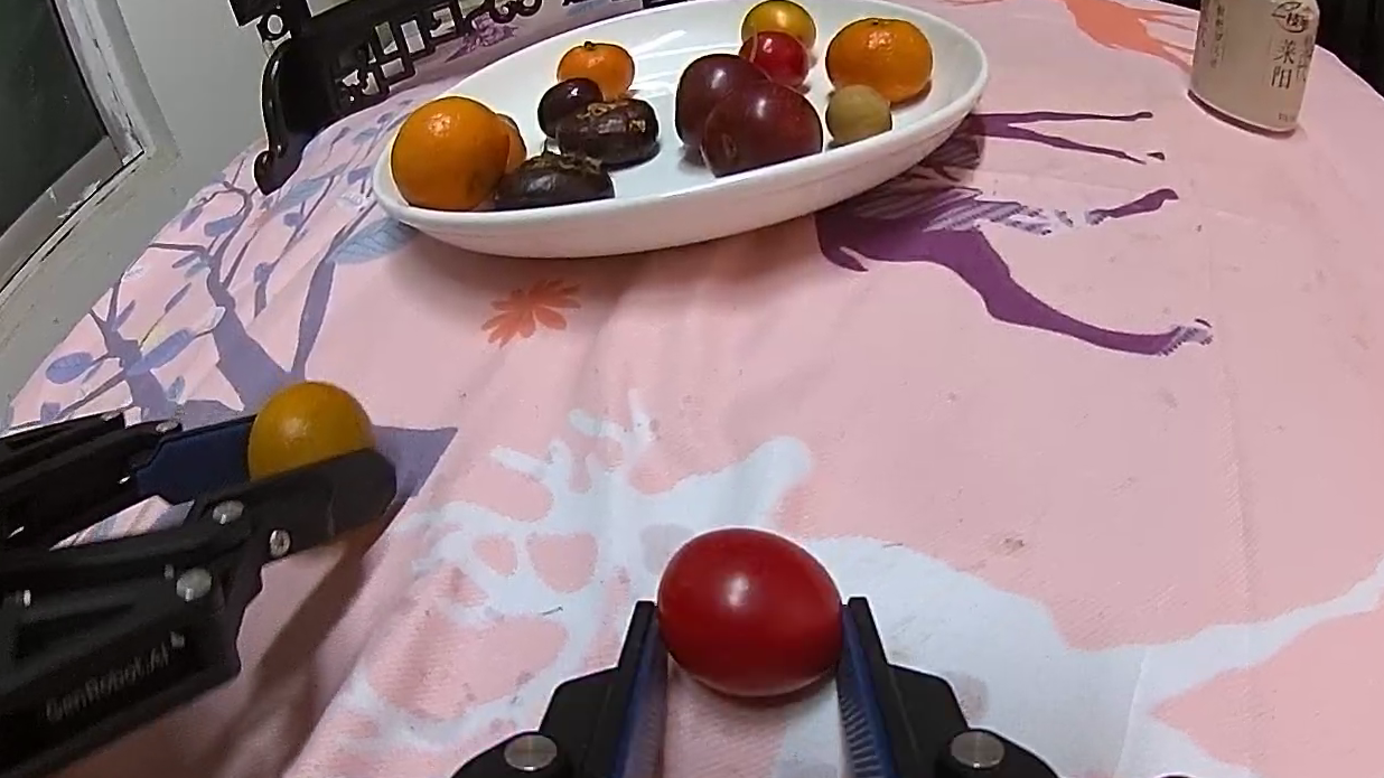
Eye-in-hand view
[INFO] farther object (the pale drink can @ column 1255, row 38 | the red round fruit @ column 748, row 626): The pale drink can
